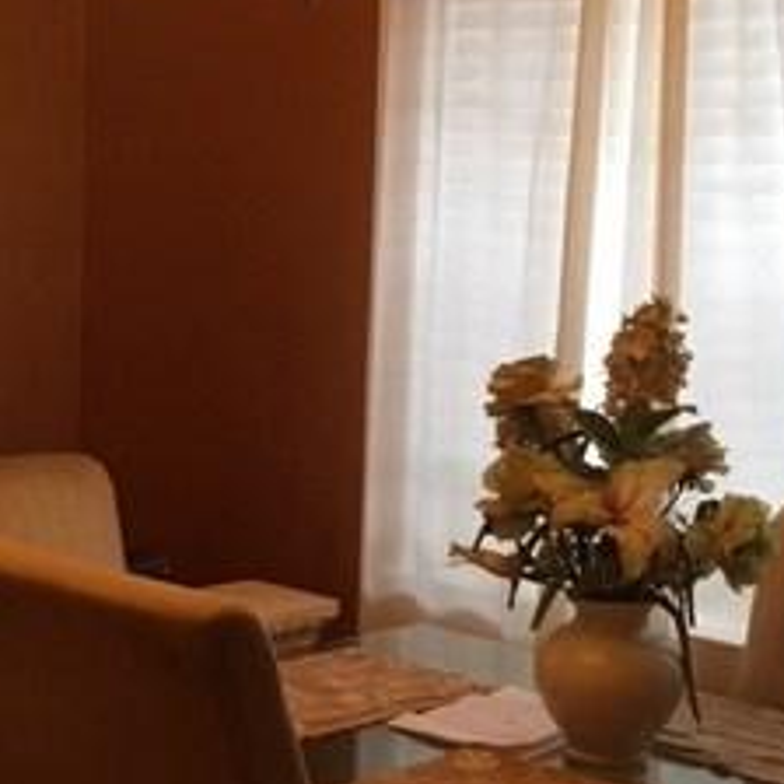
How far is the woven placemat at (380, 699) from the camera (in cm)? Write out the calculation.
Opposite edges: (296, 732), (479, 686)
Real size ~ 25.5 cm
Size in pixels = sqrt((479 - 296)**2 + (732 - 686)**2) = 189 px
Focal length ~ 1900 px
Distance = focal length * real size / size in pixels = 1900 * 25.5 / 189 = 256.3 cm
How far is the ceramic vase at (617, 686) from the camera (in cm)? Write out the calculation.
Opposite edges: (611, 602), (611, 770)
Real size ~ 20.0 cm
Size in pixels = 770 - 602 = 168 px
Distance = focal length * real size / size in pixels = 1900 * 20.0 / 168 = 226.2 cm
